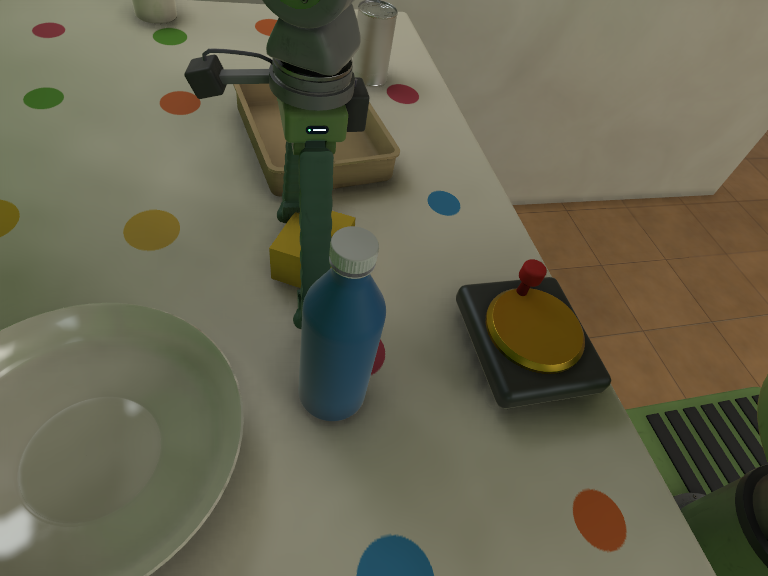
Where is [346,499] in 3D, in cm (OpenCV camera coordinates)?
(-3.4, 19.1, 46.6)

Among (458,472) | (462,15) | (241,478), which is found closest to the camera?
(241,478)

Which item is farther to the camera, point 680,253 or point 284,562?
point 680,253

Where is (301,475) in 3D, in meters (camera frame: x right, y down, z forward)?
(-0.075, 0.172, 0.473)

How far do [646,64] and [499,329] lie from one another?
62.53 inches

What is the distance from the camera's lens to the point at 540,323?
22.01 inches

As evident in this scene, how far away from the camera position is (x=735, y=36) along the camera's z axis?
170.4cm

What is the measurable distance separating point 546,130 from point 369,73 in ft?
3.717

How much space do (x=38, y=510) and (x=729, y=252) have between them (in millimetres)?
2431

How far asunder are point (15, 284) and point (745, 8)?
206.6 cm

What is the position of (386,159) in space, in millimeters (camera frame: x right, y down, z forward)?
(3, -177, 713)

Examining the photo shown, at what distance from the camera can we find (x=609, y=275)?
193.1cm

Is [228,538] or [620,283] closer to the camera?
[228,538]

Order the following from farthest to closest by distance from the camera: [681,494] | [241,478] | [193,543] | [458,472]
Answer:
[681,494] > [458,472] > [241,478] > [193,543]

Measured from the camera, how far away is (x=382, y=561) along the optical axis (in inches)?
17.28

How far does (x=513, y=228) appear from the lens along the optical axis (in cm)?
73.3

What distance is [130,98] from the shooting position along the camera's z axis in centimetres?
78.7

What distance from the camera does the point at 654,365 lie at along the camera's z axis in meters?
1.695

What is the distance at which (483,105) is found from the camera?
5.532 ft

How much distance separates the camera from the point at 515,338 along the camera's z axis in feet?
1.775

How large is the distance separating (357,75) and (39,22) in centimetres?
54.6

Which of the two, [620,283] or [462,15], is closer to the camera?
[462,15]

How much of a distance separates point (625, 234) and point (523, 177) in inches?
19.65
